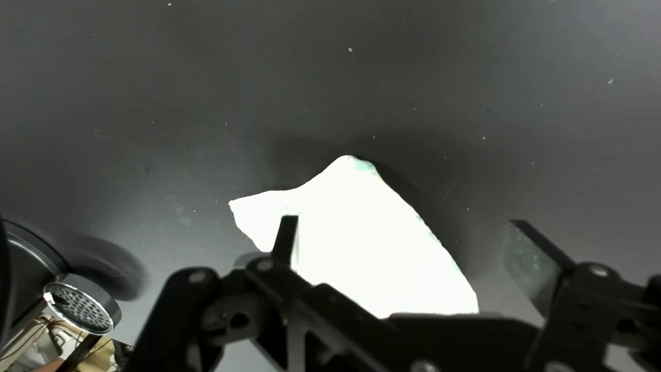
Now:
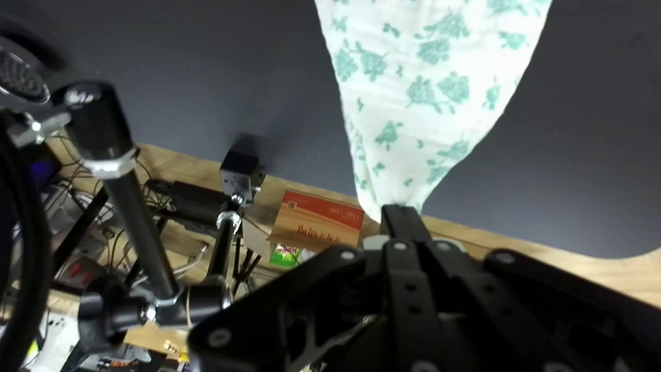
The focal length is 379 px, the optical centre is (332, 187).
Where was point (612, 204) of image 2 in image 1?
out of view
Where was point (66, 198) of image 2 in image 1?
[43, 334]
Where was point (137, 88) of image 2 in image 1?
hidden
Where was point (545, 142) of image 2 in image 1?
out of view
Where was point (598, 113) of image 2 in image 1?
out of view
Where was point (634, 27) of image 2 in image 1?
out of view
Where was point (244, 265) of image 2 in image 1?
out of view
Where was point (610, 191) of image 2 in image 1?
out of view
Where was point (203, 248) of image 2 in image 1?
out of view
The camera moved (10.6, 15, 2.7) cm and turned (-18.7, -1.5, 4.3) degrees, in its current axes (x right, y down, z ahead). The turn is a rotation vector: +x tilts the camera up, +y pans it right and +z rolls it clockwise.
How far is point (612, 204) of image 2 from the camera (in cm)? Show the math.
Same point in image 1: out of view, so can't triangulate
Depth by eye ≈ 44.3 cm
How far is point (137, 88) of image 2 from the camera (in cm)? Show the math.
Same point in image 1: hidden, so can't triangulate
Depth by eye ≈ 47.5 cm
